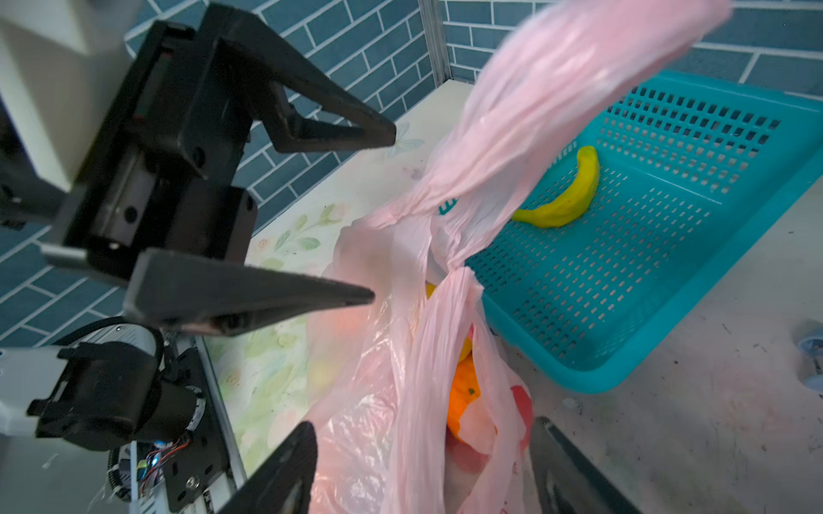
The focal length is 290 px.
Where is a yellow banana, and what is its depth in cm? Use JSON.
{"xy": [561, 211], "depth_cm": 36.8}
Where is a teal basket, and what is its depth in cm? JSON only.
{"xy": [710, 154], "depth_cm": 33.6}
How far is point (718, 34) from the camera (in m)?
0.360
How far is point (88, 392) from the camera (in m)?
0.269
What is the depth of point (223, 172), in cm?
12.5
